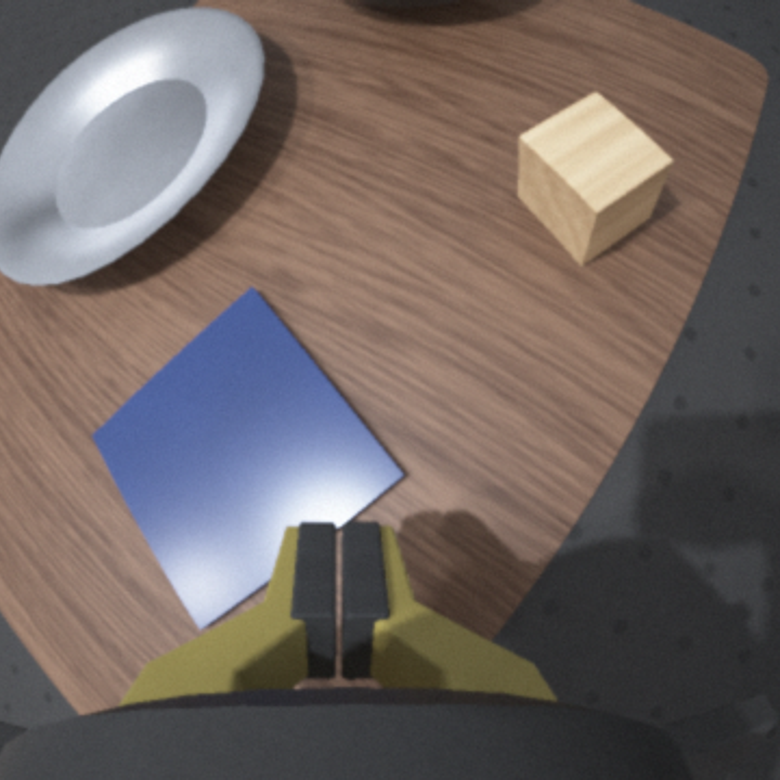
What side-to-side motion aligns the claw with the cube at (590, 176)? Use cm. Use signs: + is right. Answer: 6.4
From the TCP, which is closer: the tile at (239, 456) or the plate at (120, 144)? Answer: tile
Is point (599, 53) less than 10 centimetres from the gripper's fingertips? Yes or no? Answer: No
